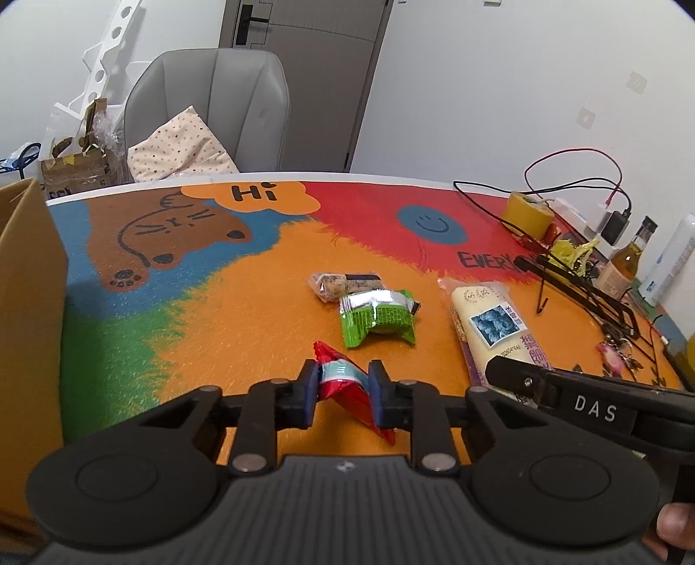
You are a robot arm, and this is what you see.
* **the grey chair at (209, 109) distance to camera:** 30 in.
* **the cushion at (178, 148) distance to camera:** 29 in.
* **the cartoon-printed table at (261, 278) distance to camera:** 10 in.
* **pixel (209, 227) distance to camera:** 12 in.
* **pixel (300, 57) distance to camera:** 56 in.
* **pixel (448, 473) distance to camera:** 2 in.
